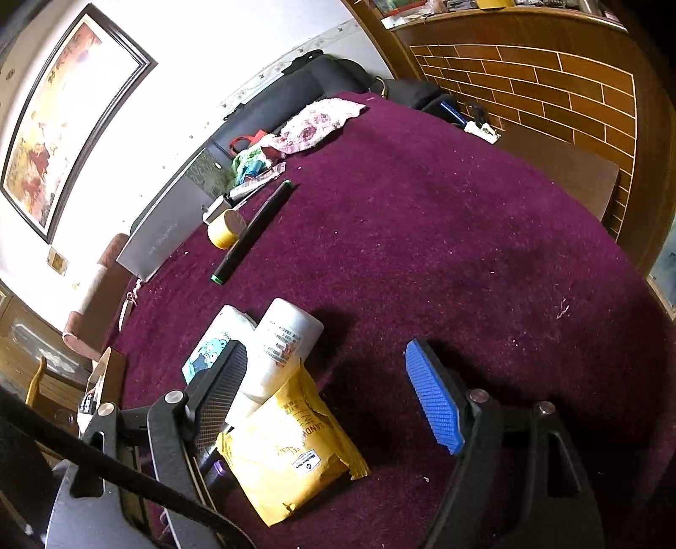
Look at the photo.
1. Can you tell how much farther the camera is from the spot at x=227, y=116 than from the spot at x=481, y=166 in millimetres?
1111
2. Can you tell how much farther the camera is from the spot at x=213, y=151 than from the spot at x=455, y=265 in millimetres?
1097
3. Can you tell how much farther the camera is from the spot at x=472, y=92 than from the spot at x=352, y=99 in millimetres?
237
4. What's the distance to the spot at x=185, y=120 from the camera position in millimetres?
1220
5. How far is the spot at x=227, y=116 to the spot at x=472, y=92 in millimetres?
1300
